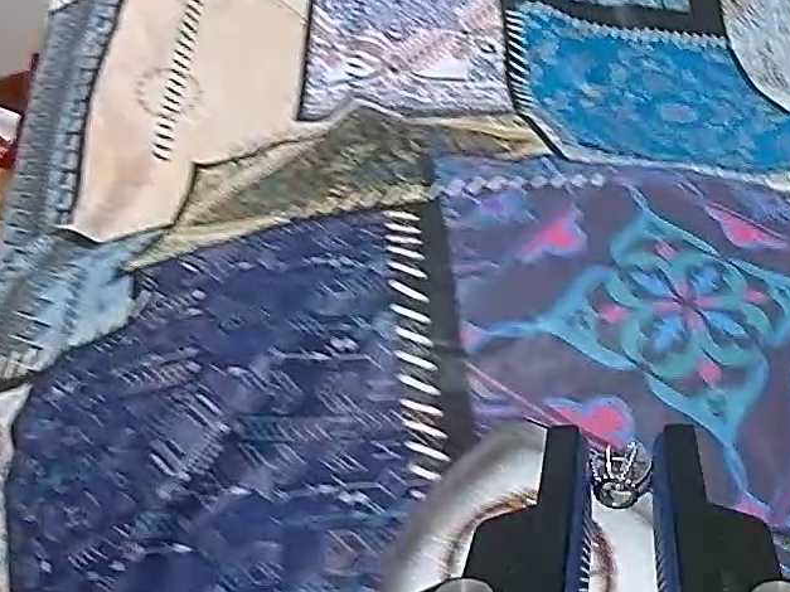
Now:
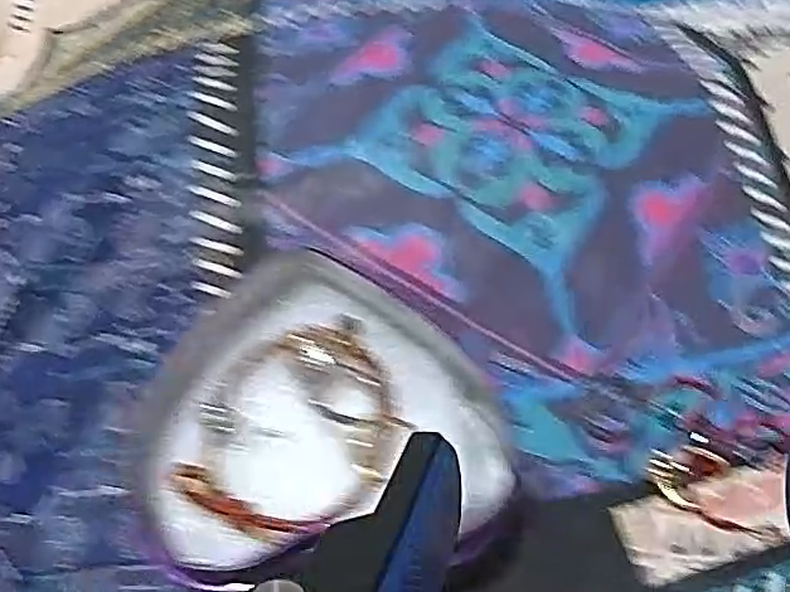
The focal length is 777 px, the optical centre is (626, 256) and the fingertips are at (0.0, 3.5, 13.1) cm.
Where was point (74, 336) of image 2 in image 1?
[286, 485]
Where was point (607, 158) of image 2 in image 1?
[769, 335]
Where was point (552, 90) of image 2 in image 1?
[716, 271]
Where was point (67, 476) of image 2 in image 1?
out of view
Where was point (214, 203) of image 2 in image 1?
[415, 367]
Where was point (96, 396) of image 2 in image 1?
[313, 542]
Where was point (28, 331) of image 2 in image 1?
[235, 476]
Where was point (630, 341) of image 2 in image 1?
out of view
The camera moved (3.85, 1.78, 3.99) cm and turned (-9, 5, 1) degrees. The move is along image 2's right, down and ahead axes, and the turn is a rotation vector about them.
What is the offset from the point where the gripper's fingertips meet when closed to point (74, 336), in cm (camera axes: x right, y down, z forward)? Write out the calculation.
Match in image 1: (286, 485)
Lens distortion: too large to triangulate
Depth by eye ≈ 20.5 cm
Right of the camera ≈ -17.9 cm
Down from the camera ≈ 2.6 cm
From the fingertips = (right, down, depth) − fingertips = (-17.9, 2.6, 20.5) − (0.0, 3.5, 13.1) = (-17.9, -0.9, 7.4) cm
Would closing now pinch that exact spot? no
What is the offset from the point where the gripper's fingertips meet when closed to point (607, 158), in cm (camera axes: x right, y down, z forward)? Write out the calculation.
Match in image 1: (769, 335)
Lens distortion: small
Without the rotation = (769, 335) rotated by (9, -5, -1) degrees = (700, 210)
Shift in x = 700 − 607 = 93 px
Pixels from centre = 700 − 626 = 74 px
Depth = (focal length × move right − pixels from centre × move ahead) ÷ shift = (777 × 3.85 − 74 × 3.99) ÷ 93 = (2991.45 − 295.26) ÷ 93 = 2696.19 ÷ 93 = 29.0 cm
Right of the camera = (x − centre x) × depth ÷ focal length = (607 − 626) × 29.0 ÷ 777 = -0.7 cm
Down from the camera = (y − centre y) × depth ÷ focal length = (158 − 256) × 29.0 ÷ 777 = -3.7 cm
From the fingertips = (right, down, depth) − fingertips = (-0.7, -3.7, 29.0) − (0.0, 3.5, 13.1) = (-0.7, -7.2, 15.9) cm
Would closing now pinch that exact spot? no
